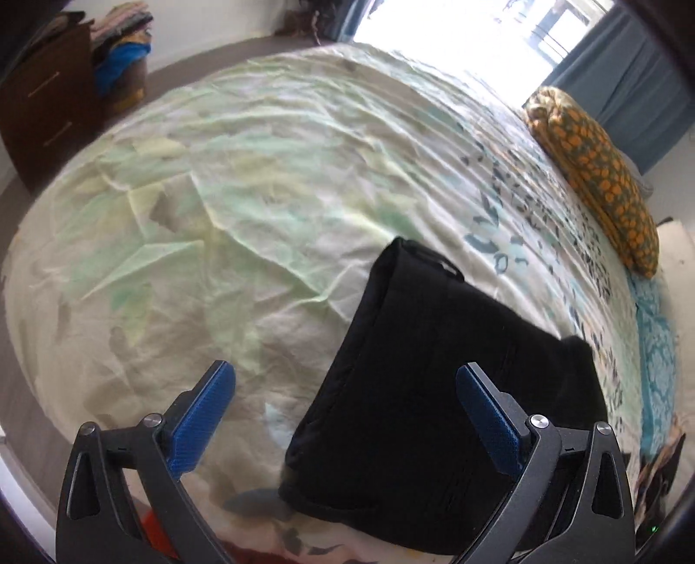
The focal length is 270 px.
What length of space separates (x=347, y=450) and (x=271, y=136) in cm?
25.9

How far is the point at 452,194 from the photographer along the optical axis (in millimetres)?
289

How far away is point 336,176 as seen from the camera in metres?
0.23

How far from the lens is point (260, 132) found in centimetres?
22.0

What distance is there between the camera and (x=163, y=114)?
0.19 meters

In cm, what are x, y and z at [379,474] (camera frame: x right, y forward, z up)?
(1.7, 10.1, -8.6)

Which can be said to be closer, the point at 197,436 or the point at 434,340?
the point at 197,436

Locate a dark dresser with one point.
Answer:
(52, 113)

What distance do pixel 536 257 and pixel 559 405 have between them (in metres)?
0.21

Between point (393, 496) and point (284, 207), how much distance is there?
0.648ft

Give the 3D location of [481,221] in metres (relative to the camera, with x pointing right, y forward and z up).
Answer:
(0.166, 0.287, 0.080)

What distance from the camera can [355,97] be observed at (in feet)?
1.03

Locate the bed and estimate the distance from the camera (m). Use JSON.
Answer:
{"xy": [216, 216], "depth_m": 0.167}

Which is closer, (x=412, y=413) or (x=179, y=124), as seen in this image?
(x=412, y=413)

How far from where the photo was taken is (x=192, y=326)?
13.5cm

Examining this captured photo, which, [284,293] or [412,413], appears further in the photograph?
[284,293]

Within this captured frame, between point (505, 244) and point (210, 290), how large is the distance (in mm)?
317

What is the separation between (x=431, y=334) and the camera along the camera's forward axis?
126 millimetres

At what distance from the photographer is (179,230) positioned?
0.15 meters
